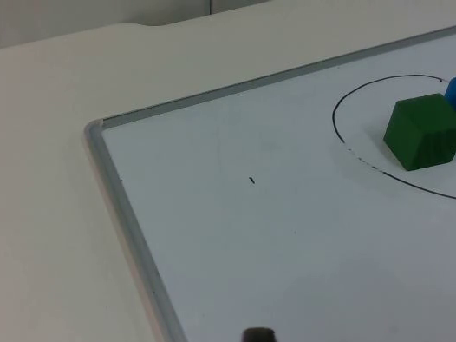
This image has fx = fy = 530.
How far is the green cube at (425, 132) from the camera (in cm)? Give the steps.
True size: about 6.7 cm
Endpoints: (418, 97), (432, 165)
Size in the image = sqrt((432 - 418)^2 + (165 - 97)^2) = 69 px
Depth = focal length * true size / size in the image = 530 * 6.7 / 69 = 51.5 cm
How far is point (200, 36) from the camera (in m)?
0.708
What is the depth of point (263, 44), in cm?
69.2
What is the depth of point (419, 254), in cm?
46.3
